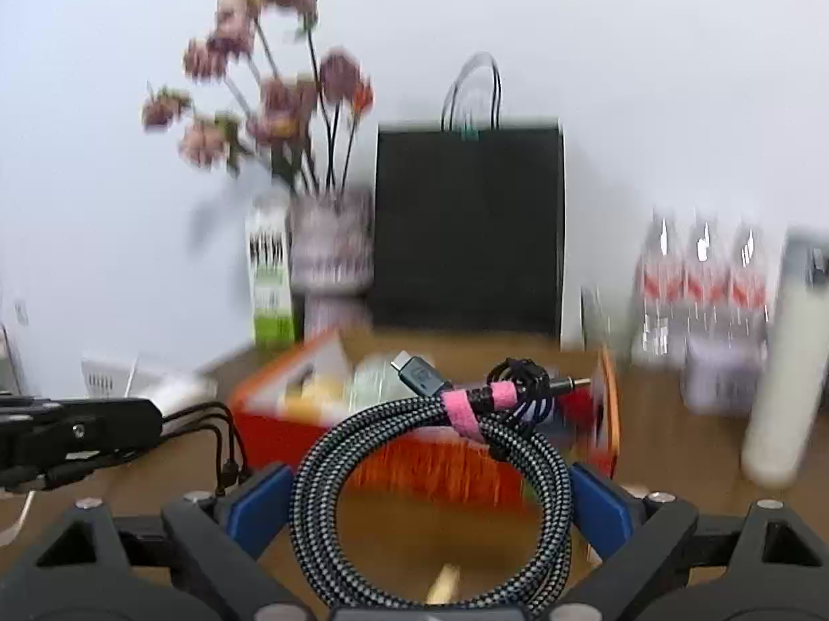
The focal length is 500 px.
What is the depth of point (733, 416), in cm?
53.2
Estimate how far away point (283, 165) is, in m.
0.68
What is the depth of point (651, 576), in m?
0.06
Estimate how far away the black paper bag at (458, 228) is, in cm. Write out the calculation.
Actual size: about 26.0 cm
Endpoints: (373, 225), (564, 232)
Apparent size = sqrt((564 - 373)^2 + (232 - 225)^2) = 191 px
Distance from the camera = focal length * actual size / apparent size = 500 * 26.0 / 191 = 68.1 cm
